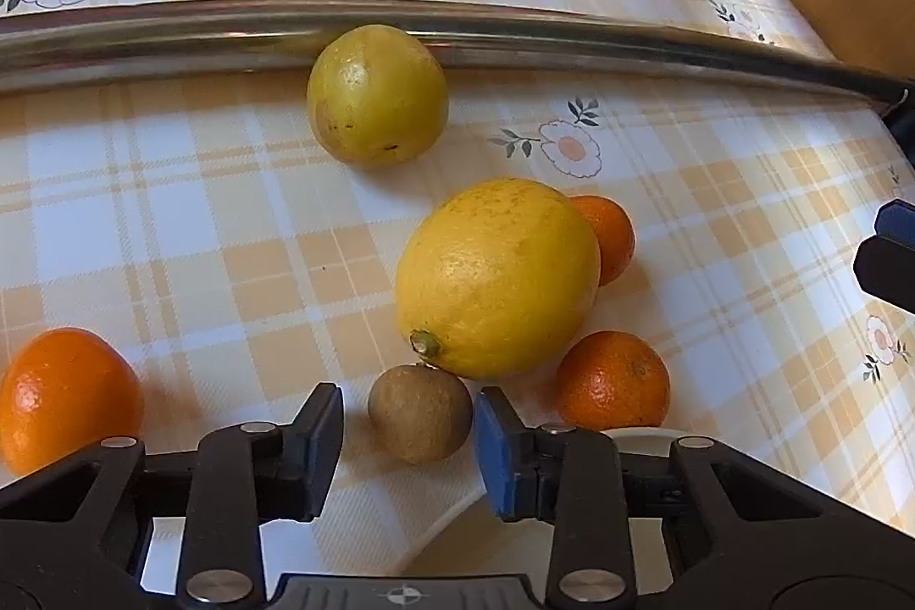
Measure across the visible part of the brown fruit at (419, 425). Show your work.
Real size: about 2.6 cm
Edge pixels: (419, 364), (419, 463)
Apparent size = 463 - 364 = 99 px
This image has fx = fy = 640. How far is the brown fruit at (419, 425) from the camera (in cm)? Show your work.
Distance = focal length * real size / apparent size = 640 * 2.6 / 99 = 16.8 cm
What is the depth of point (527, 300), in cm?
15.9
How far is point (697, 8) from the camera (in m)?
0.387
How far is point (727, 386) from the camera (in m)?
0.230
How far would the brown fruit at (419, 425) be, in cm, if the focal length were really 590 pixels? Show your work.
Distance = focal length * real size / apparent size = 590 * 2.6 / 99 = 15.5 cm
